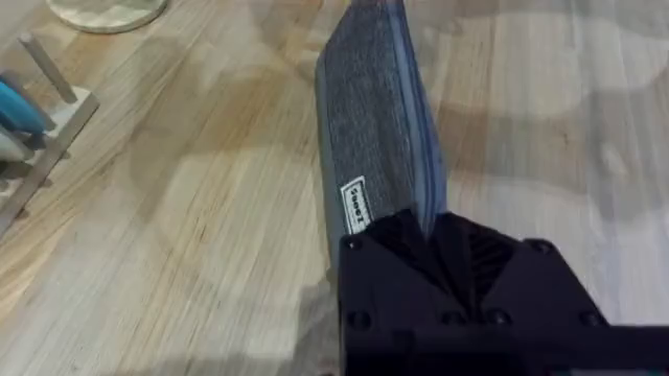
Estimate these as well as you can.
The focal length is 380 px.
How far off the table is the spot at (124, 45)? approximately 0.0 inches
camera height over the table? approximately 9.9 inches
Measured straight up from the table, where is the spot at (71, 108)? approximately 0.6 inches
